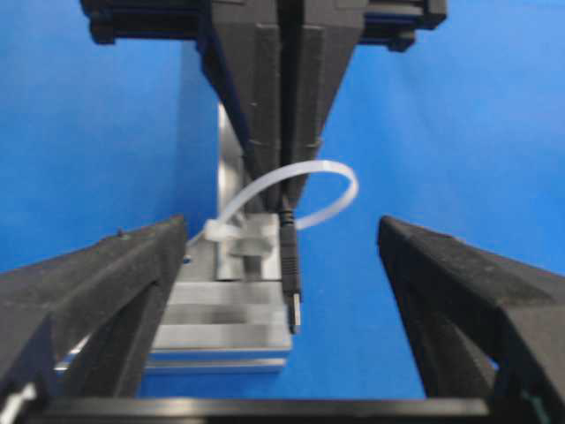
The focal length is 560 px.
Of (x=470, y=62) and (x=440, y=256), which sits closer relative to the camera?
(x=440, y=256)

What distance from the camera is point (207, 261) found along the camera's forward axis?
0.230m

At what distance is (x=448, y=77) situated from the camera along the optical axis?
0.352 metres

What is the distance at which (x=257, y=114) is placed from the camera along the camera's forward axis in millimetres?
196

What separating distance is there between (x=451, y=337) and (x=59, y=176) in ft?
0.699

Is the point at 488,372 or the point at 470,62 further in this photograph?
the point at 470,62

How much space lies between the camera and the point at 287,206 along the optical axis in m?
0.212

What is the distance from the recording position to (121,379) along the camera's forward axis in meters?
0.117

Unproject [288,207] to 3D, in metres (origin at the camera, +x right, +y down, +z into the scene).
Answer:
(0.006, 0.000, 0.212)

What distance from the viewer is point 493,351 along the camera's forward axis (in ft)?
0.283

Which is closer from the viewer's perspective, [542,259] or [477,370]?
[477,370]

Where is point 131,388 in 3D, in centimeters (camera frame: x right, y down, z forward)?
(-3.1, 3.9, 12.2)

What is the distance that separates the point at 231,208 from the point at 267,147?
0.028m

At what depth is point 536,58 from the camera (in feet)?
1.226

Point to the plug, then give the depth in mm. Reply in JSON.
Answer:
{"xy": [291, 291], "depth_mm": 194}

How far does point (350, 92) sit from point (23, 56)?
0.188m

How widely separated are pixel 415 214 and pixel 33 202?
0.187 meters

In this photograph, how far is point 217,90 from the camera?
21.0cm
